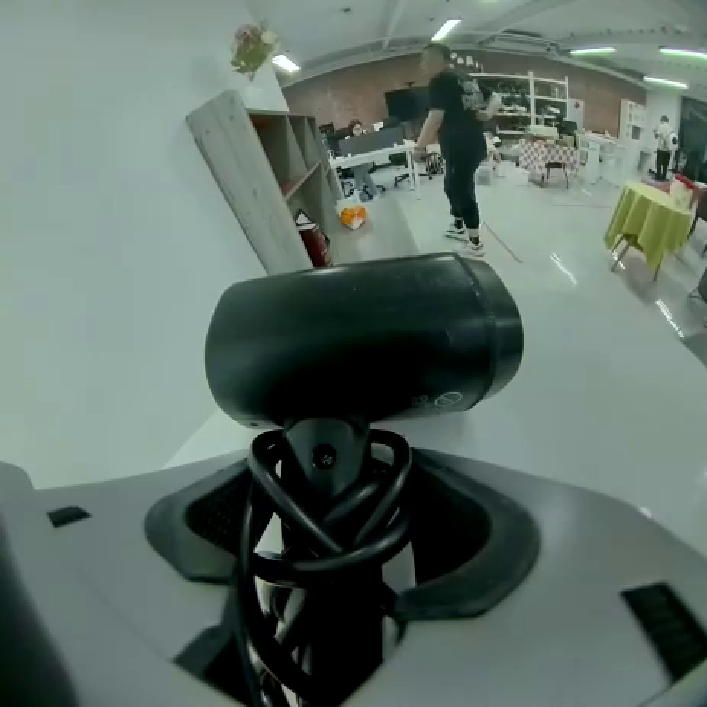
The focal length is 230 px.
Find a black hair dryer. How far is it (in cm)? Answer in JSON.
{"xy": [367, 338], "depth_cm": 7.4}
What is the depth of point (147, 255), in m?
0.29
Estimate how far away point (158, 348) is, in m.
0.30
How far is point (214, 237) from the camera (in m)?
0.45
